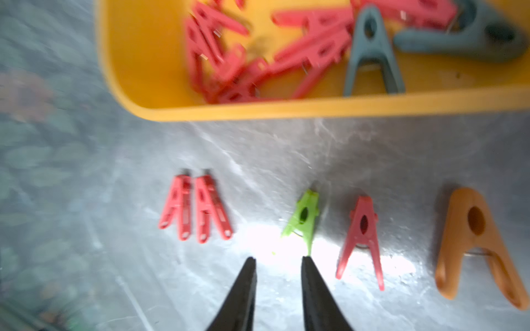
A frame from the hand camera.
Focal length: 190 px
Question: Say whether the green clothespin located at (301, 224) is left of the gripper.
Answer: no

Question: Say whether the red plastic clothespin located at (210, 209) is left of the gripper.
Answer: yes

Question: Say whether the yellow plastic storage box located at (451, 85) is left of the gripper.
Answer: no

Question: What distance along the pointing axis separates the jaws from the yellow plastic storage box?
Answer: 5.3 cm

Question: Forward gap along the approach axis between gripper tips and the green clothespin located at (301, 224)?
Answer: 3.6 cm

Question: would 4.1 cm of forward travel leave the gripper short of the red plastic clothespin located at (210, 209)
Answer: yes

